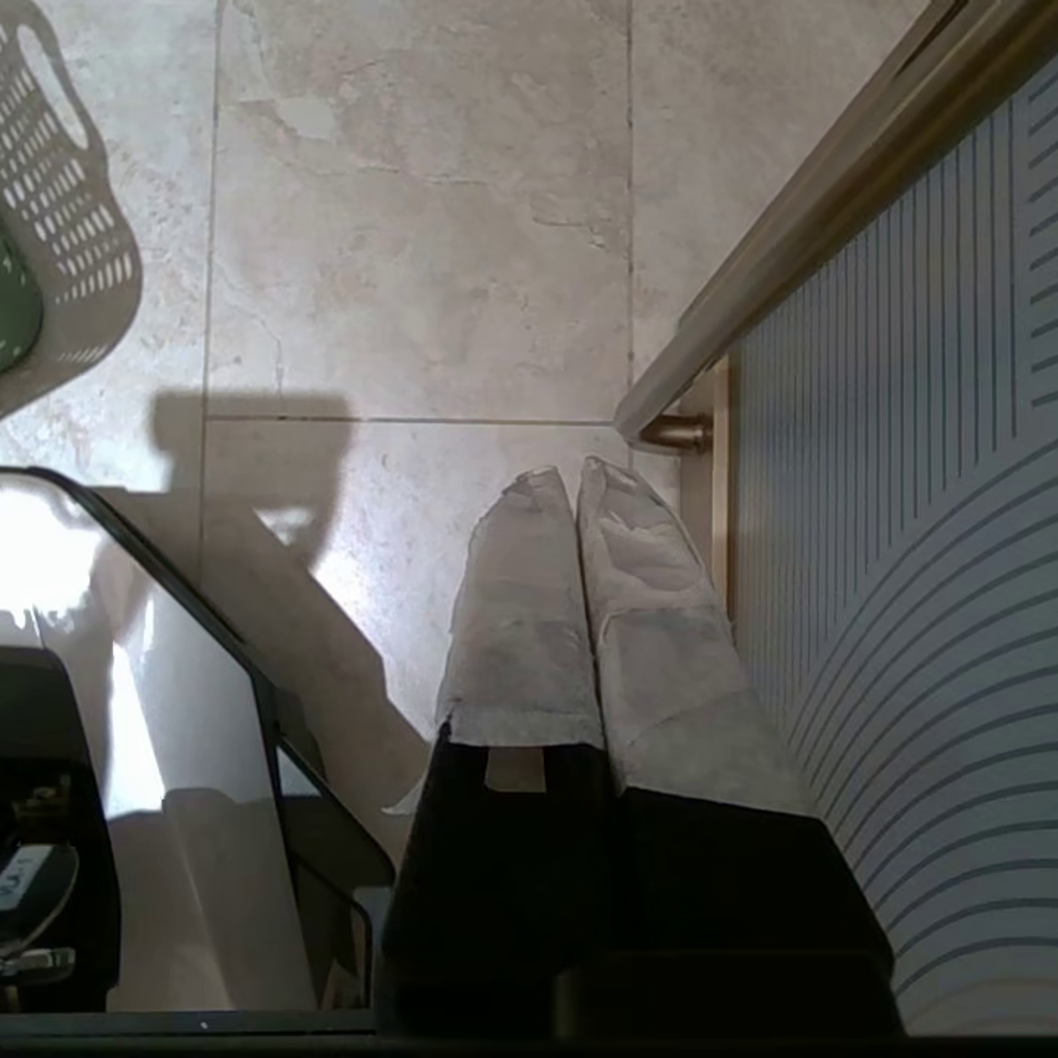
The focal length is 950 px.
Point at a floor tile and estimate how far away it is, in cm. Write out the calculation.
Pixel: (422, 119)
Edge pixels: (217, 205), (627, 211)
Apparent size = √((627 - 217)² + (211 - 205)²) = 410 px
Physical size ≈ 32.1 cm
Distance = focal length × physical size / apparent size = 950 × 32.1 / 410 = 74.4 cm
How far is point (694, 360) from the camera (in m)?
0.454
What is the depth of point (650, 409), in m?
0.565
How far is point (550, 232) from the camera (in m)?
0.742
